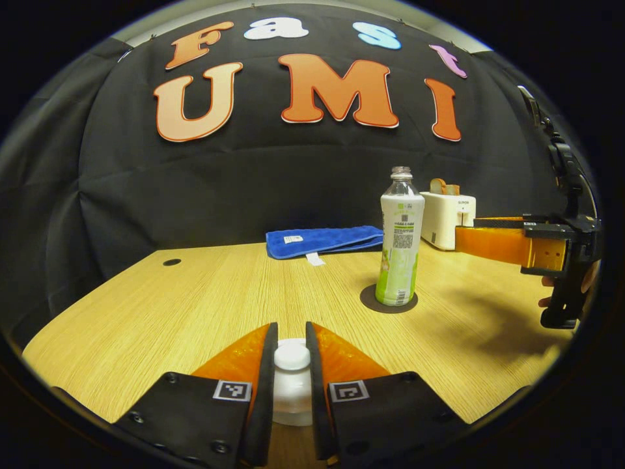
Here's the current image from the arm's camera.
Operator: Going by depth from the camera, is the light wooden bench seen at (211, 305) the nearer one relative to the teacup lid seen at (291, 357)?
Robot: no
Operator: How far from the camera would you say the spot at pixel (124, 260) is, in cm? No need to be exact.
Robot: ~52 cm
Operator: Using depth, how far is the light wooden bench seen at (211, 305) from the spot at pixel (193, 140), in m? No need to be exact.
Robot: ~0.55 m
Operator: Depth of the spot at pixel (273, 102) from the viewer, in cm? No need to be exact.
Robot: ~51 cm
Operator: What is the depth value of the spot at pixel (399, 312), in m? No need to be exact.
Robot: ~0.29 m
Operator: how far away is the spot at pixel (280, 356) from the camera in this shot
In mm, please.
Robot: ~94 mm
